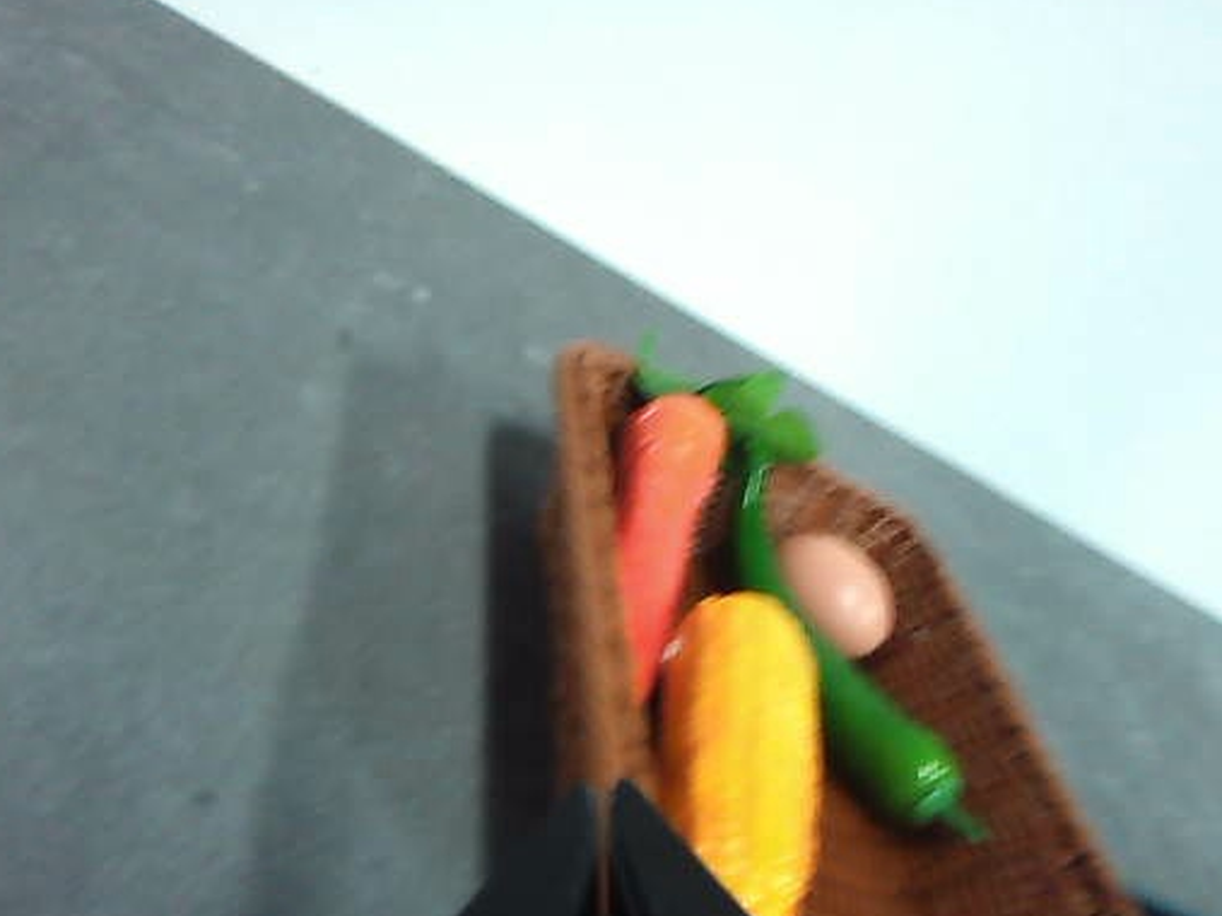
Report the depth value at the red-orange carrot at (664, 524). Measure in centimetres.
38.8 cm

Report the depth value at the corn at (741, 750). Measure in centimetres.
30.0 cm

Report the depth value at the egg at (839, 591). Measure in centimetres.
44.8 cm

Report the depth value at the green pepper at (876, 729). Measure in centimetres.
38.8 cm

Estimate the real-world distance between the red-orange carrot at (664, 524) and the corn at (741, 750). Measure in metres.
0.110 m

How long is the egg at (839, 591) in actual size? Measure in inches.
2.3 in

